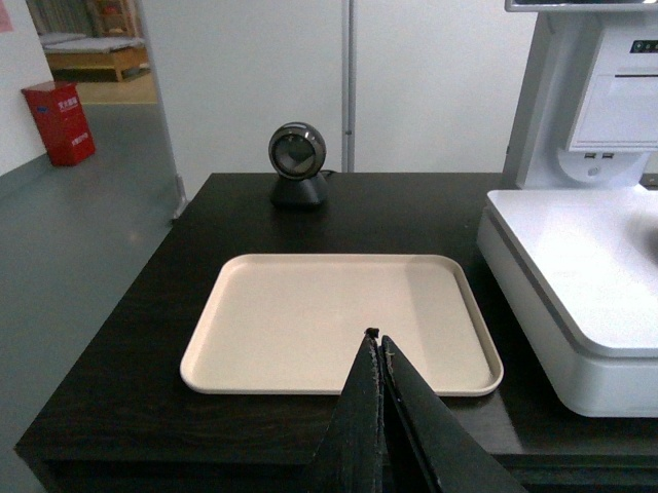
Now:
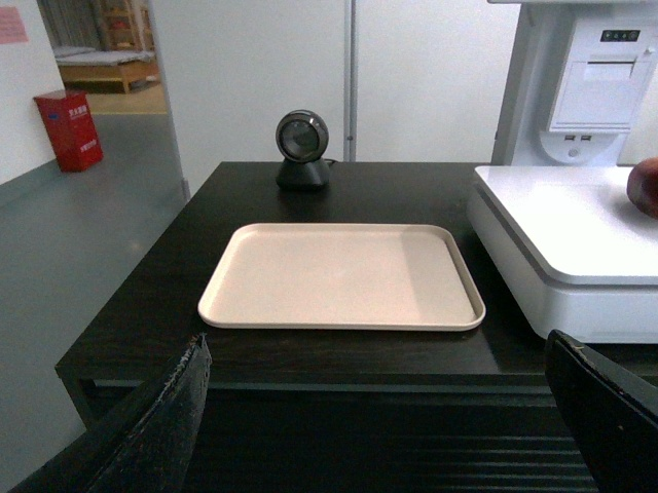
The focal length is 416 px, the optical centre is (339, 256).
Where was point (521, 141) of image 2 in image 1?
[537, 158]
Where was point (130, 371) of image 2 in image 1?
[101, 450]
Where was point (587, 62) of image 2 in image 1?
[614, 75]
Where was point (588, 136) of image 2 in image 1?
[610, 153]
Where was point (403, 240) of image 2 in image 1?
[408, 275]
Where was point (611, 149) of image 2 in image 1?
[635, 167]
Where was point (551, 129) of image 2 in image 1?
[571, 148]
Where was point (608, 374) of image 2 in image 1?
on the gripper
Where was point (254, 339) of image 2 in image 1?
[243, 407]
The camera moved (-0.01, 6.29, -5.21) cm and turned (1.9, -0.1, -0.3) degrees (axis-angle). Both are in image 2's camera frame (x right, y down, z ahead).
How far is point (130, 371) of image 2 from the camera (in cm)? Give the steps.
In image 1: (101, 450)
Lens distortion: small
With the camera's turn undone = (101, 450) rotated by (-1.9, 0.1, 0.3) degrees = (97, 466)
Parallax in y = 466 − 371 = 95 px
Pixels from centre = 466 − 256 = 210 px
Depth = (focal length × move down − pixels from centre × move ahead) / parallax = (416 × 6.29 − 210 × (-5.21)) / 95 = (2616.64 − (-1094.1)) / 95 = 3710.74 / 95 = 39.1 cm
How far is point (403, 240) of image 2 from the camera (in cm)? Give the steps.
In image 1: (408, 275)
Lens distortion: small
With the camera's turn undone = (408, 275) rotated by (-1.9, 0.1, 0.3) degrees = (409, 289)
Parallax in y = 289 − 240 = 49 px
Pixels from centre = 289 − 256 = 33 px
Depth = (focal length × move down − pixels from centre × move ahead) / parallax = (416 × 6.29 − 33 × (-5.21)) / 49 = (2616.64 − (-171.93)) / 49 = 2788.57 / 49 = 56.9 cm
